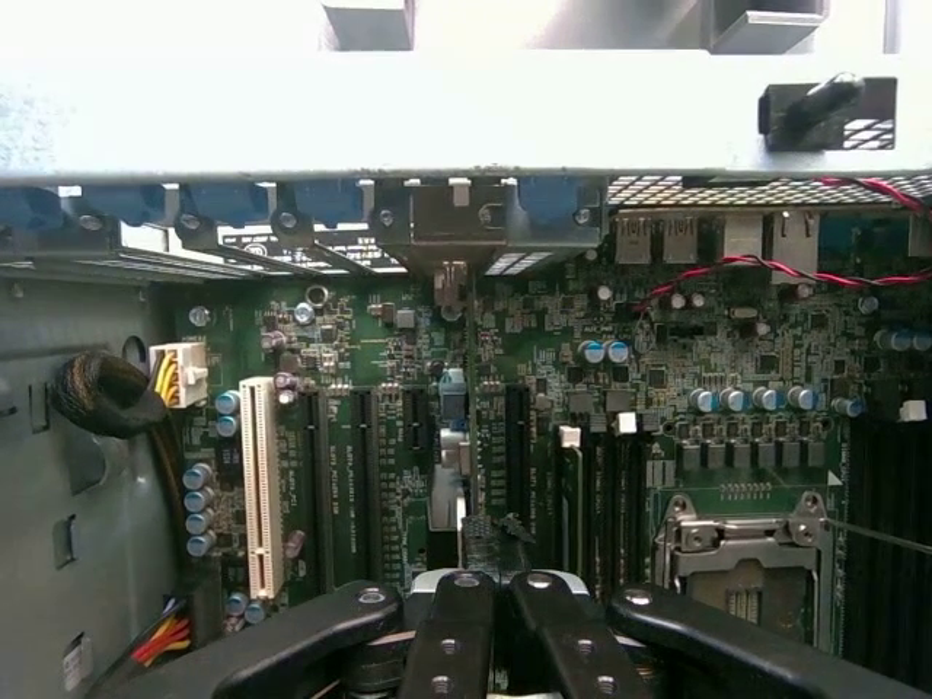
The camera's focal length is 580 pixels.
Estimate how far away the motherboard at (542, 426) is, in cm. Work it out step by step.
Physical size ≈ 27.3 cm
Edge pixels: (184, 415), (848, 436)
Size in the image = √((848 - 184)² + (436 - 415)²) = 664 px
Distance from the camera = focal length × physical size / size in the image = 580 × 27.3 / 664 = 23.8 cm
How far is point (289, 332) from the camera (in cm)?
22.9
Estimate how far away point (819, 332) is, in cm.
23.3
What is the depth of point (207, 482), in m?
0.23
